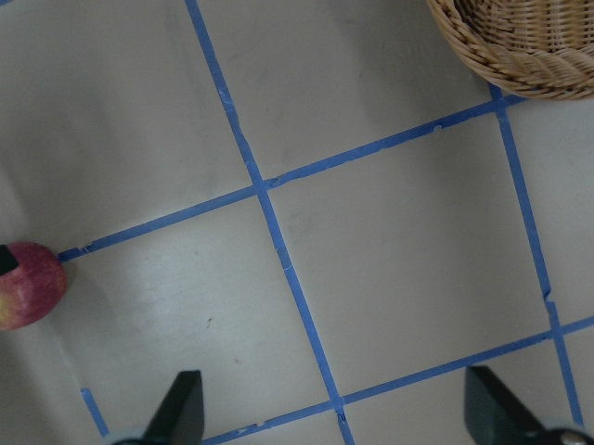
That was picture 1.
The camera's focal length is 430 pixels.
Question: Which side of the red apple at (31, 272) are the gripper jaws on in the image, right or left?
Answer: right

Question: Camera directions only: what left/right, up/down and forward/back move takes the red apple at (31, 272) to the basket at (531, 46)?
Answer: right: 440 mm / up: 200 mm / forward: 5 mm

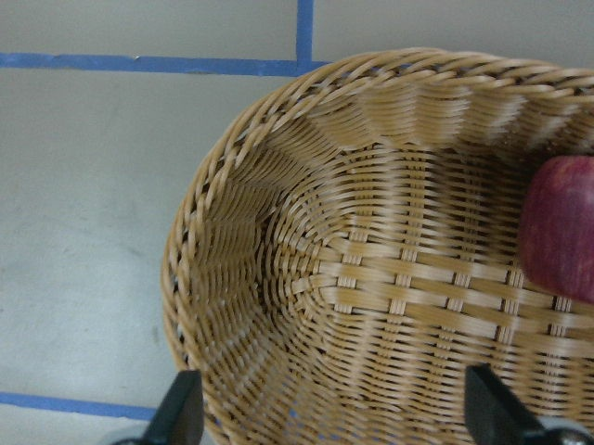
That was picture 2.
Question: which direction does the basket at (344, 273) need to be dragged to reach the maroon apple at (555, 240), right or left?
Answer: right

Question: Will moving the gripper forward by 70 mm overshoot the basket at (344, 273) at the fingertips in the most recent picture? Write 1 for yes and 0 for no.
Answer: 0

